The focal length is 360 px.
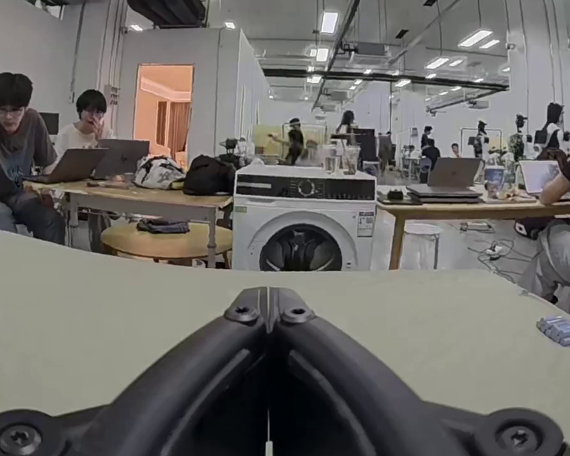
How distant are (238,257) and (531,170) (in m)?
1.595

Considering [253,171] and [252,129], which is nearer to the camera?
[253,171]

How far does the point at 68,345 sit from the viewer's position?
0.584 meters

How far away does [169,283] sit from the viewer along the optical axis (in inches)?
38.72

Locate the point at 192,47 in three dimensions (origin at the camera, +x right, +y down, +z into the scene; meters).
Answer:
(-1.682, -3.198, 5.745)

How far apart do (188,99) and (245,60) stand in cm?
137.8

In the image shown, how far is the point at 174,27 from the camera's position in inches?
222.00

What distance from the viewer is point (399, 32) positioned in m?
7.712

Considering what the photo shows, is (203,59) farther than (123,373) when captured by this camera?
Yes

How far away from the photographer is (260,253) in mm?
1515

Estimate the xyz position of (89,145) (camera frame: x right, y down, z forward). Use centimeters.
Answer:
(-132.0, -49.8, 214.5)

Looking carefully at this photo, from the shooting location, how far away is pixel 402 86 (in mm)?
7530

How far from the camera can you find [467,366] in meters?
0.610

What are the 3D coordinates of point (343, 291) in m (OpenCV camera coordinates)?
(0.165, 0.183, 1.015)

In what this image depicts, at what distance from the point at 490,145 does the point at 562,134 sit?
2.863 meters

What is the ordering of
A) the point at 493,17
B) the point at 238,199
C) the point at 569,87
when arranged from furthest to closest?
the point at 493,17
the point at 569,87
the point at 238,199

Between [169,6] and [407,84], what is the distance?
5.483m

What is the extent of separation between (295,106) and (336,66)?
4.517 ft

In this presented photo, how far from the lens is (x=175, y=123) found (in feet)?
20.455

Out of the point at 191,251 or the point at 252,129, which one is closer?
the point at 191,251

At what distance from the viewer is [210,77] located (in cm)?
589.5

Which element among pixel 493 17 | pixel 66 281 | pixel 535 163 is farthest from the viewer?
pixel 493 17

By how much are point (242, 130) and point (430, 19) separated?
553.9cm
